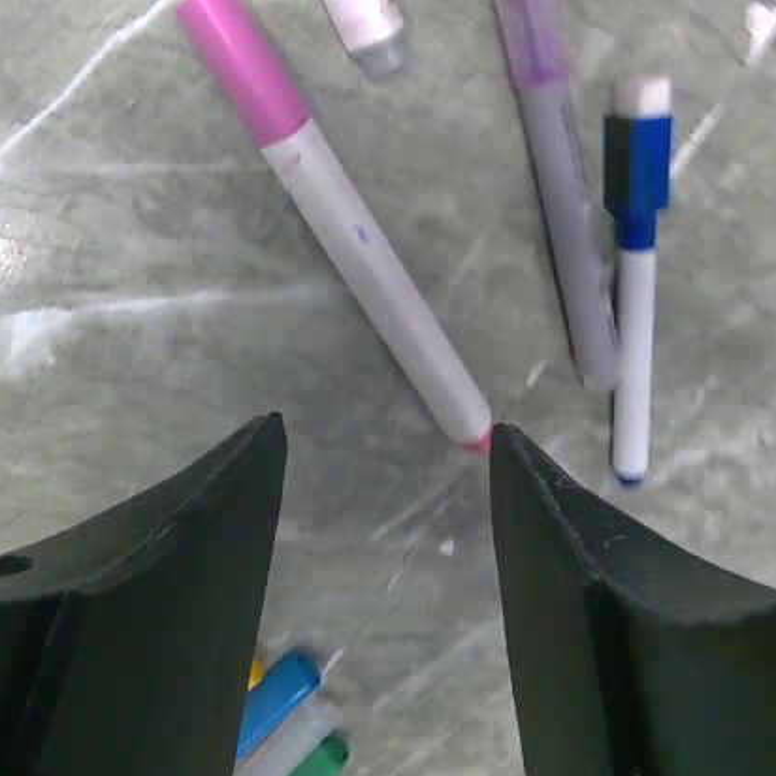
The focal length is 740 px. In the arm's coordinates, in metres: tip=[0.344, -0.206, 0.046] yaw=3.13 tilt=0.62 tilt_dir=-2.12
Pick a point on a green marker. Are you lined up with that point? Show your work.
Green marker: at (332, 759)
Spot straight below the gripper: (343, 373)
Offset right in the image: about -0.009 m
Offset up in the image: about -0.120 m
Image right, in the arm's axes = (cos(yaw), sin(yaw)) = (cos(3.13), sin(3.13)) = (-1.000, 0.012)
Image up, in the arm's axes = (-sin(yaw), cos(yaw)) = (-0.012, -1.000)
Move = offset right * image right + offset up * image up = -0.009 * (-1.000, 0.012) + (-0.120) * (-0.012, -1.000) = (0.010, 0.120) m
Target = tip + move = (0.344, -0.206) + (0.010, 0.120) = (0.354, -0.086) m
Distance to move = sqrt(0.010^2 + 0.120^2) = 0.120 m
Lined up (within 0.02 m)? 0.120 >= 0.02, so no
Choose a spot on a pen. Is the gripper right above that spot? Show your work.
Pen: at (637, 129)
Spot straight below the gripper: (343, 373)
Offset right in the image: about 0.068 m
Offset up in the image: about 0.057 m
Image right, in the arm's axes = (cos(yaw), sin(yaw)) = (cos(3.13), sin(3.13)) = (-1.000, 0.012)
Image up, in the arm's axes = (-sin(yaw), cos(yaw)) = (-0.012, -1.000)
Move = offset right * image right + offset up * image up = 0.068 * (-1.000, 0.012) + 0.057 * (-0.012, -1.000) = (-0.069, -0.056) m
Target = tip + move = (0.344, -0.206) + (-0.069, -0.056) = (0.275, -0.262) m
Distance to move = sqrt((-0.069)^2 + (-0.056)^2) = 0.089 m
Lined up (within 0.02 m)? 0.089 >= 0.02, so no
